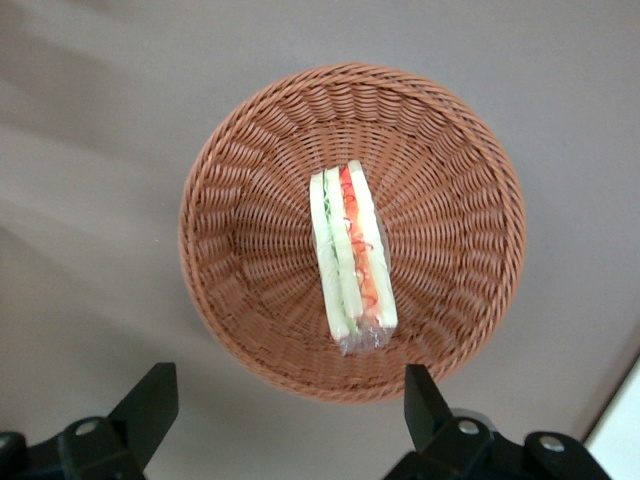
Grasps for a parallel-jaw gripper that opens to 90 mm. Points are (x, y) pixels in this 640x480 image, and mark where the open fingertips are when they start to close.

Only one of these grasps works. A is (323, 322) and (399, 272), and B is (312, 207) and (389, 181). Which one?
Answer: A

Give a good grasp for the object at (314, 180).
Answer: [[302, 285], [409, 262]]

